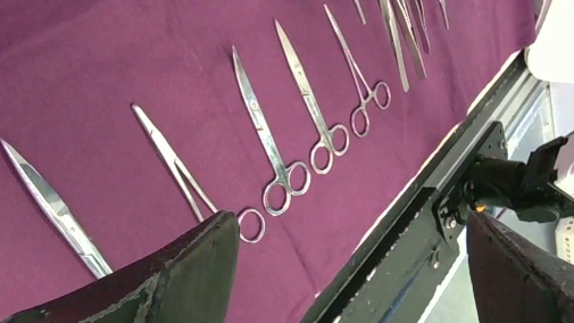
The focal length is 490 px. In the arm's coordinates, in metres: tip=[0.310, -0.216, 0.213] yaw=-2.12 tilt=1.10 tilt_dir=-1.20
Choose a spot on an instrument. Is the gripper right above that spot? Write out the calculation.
Instrument: at (183, 176)
Going straight down, the gripper lands at: (86, 168)
Error right in the picture: about 0.063 m
Error up in the picture: about -0.011 m
Picture right, in the arm's axes = (cos(yaw), sin(yaw)) = (cos(-2.12), sin(-2.12)) = (-0.522, -0.853)
Picture up, in the arm's axes = (-sin(yaw), cos(yaw)) = (0.853, -0.522)
Move = error right * picture right + error up * picture up = 0.063 * (-0.522, -0.853) + (-0.011) * (0.853, -0.522) = (-0.042, -0.048) m
New position = tip + move = (0.310, -0.216) + (-0.042, -0.048) = (0.268, -0.264) m
Distance to move = sqrt((-0.042)^2 + (-0.048)^2) = 0.064 m
Lined up (within 0.02 m)? 0.064 >= 0.02, so no
